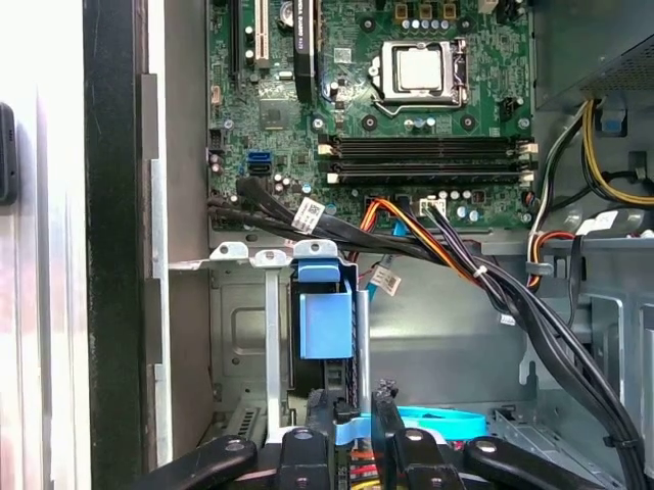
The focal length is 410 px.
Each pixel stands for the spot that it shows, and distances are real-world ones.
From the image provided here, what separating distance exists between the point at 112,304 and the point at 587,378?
0.228 m

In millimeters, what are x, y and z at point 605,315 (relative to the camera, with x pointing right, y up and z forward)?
(206, -49, 296)

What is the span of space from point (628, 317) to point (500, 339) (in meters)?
0.117

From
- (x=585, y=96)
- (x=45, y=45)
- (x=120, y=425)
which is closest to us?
(x=120, y=425)

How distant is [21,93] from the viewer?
1.016 ft

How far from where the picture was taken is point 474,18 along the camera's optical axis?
1.004 feet

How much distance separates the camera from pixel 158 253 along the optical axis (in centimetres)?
14.9

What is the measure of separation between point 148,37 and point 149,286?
3.64 inches

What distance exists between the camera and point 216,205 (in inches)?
11.42

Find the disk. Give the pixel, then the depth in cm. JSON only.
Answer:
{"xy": [326, 322], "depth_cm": 16.2}

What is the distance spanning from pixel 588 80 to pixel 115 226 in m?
0.293

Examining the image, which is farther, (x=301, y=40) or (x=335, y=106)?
(x=335, y=106)

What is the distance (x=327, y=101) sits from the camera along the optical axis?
0.302 meters

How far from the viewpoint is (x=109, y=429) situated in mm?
142

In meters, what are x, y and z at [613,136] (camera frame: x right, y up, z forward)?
(0.230, 0.091, 0.321)

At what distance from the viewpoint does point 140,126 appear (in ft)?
0.475

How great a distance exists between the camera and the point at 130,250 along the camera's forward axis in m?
0.142

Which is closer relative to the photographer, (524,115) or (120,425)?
(120,425)
